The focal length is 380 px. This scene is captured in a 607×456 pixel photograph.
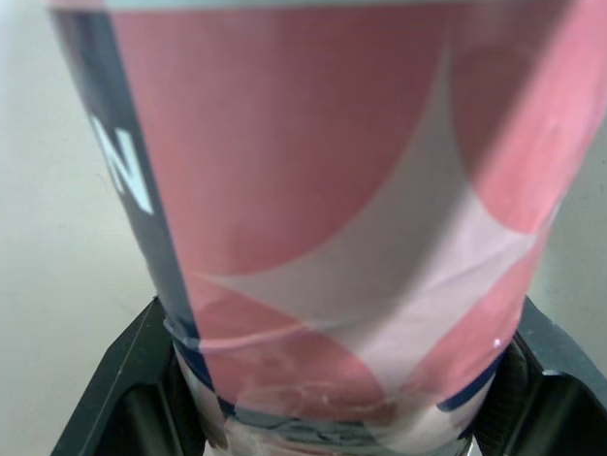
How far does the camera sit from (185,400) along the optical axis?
0.217 ft

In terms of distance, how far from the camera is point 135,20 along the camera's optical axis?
42 mm

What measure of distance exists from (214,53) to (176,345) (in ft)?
0.148

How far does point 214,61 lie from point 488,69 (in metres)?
0.030

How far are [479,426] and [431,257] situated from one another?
0.040m

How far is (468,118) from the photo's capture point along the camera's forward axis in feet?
0.144

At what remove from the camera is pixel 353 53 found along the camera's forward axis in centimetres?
3.9

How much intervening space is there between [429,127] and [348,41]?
0.043 feet

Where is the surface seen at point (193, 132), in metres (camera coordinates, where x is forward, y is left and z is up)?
(0.044, 0.013, 0.011)

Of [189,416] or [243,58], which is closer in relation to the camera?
[243,58]

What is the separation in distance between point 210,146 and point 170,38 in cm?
1.2

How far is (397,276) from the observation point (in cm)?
5.0

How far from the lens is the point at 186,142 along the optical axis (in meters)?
0.045

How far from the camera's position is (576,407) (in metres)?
0.057

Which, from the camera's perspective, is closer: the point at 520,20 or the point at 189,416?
the point at 520,20

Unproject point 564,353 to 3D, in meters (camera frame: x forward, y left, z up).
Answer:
(0.061, -0.042, -0.020)

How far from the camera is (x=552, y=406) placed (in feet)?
0.195

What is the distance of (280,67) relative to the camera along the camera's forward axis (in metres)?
0.040

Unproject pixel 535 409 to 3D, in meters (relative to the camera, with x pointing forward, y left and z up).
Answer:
(0.060, -0.037, -0.029)
